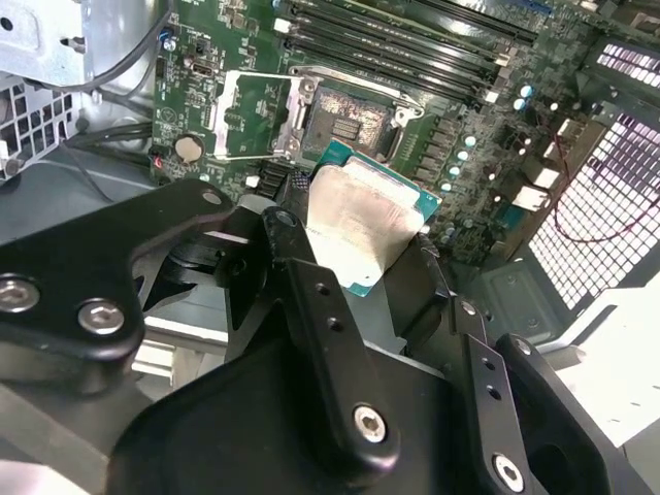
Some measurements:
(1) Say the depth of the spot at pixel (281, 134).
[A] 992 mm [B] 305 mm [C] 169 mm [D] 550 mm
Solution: [B]
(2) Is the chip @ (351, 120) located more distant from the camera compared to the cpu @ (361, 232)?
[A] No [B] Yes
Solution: [B]
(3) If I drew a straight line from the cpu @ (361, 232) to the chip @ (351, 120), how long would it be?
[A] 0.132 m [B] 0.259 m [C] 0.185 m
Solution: [C]
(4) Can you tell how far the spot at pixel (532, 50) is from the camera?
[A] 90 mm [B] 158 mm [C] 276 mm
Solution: [C]
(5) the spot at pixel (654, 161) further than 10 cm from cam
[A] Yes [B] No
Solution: [A]
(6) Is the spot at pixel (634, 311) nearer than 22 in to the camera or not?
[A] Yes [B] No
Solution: [A]
